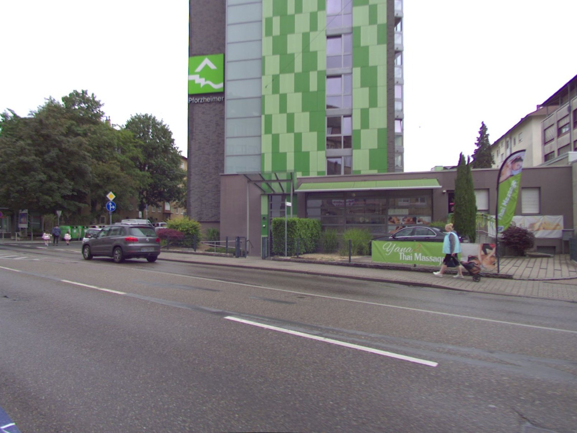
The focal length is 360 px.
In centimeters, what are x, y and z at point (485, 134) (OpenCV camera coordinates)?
(3189, -1290, 6068)

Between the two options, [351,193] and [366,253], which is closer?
[366,253]

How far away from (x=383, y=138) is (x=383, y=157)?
3.77 feet

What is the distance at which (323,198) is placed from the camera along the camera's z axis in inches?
930

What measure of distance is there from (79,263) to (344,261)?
11.8 meters

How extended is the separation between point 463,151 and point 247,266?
457 inches

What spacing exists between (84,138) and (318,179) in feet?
128

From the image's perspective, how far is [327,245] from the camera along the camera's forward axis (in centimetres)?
1909

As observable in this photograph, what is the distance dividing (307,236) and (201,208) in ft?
37.3

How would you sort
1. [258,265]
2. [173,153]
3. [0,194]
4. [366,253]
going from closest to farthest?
[258,265] → [366,253] → [0,194] → [173,153]

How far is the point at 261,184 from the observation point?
20.8m

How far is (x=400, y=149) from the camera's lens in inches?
1128

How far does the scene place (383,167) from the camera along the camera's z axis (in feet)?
75.5

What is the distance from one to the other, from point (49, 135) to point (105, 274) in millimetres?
32643

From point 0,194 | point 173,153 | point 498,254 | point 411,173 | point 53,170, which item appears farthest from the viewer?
point 173,153

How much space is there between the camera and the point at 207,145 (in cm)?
2692

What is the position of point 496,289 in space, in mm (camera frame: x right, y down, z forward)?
(5411, 1851, 9832)

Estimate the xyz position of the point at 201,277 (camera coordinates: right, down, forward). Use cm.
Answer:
(-272, 185, 1107)

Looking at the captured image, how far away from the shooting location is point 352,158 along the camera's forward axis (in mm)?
23345

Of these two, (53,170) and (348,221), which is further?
(53,170)

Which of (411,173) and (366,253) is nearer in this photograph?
(366,253)

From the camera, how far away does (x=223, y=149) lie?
2680cm

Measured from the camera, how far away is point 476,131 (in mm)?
61723
